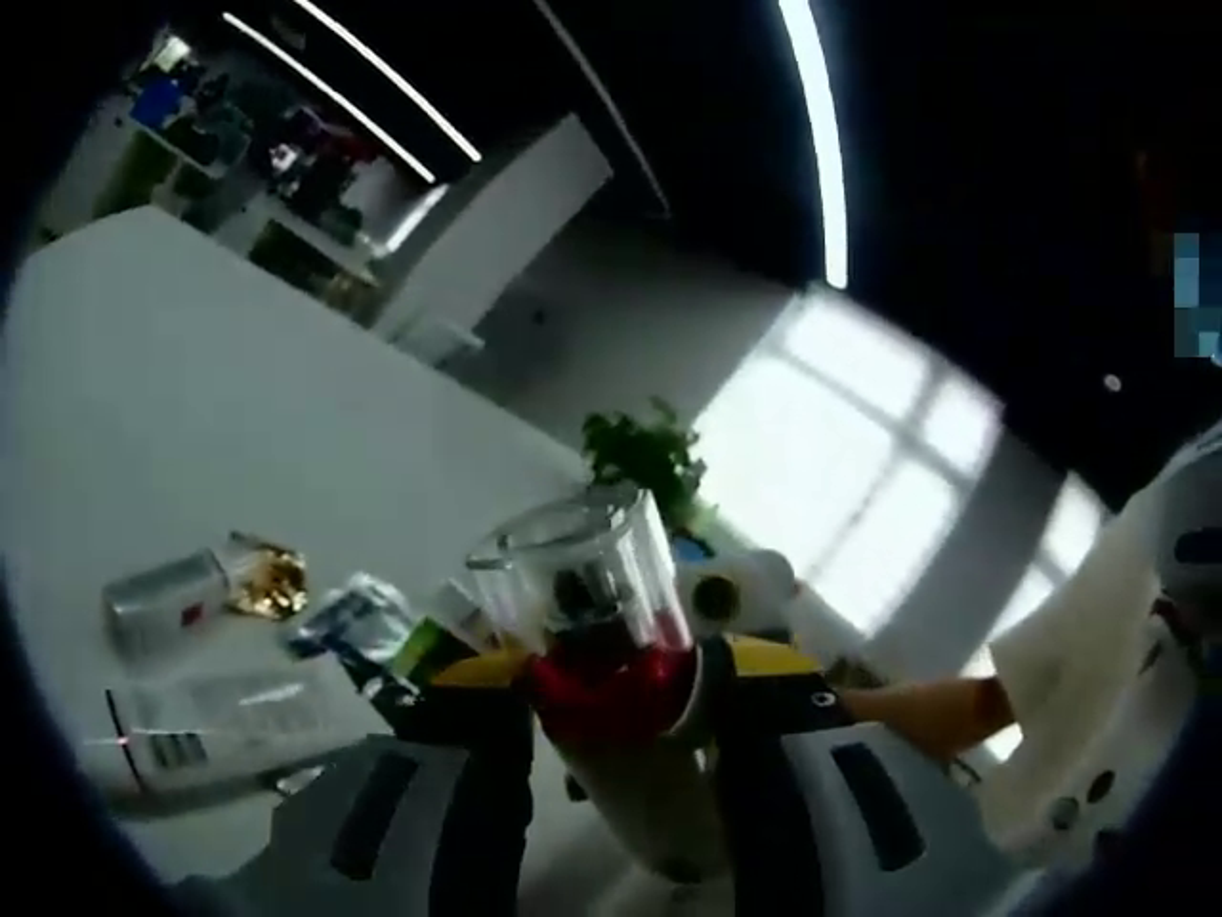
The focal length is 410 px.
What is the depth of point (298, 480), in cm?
28.3
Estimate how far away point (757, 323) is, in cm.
269.6
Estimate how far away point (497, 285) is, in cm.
287.1
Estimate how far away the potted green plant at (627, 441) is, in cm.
111.3
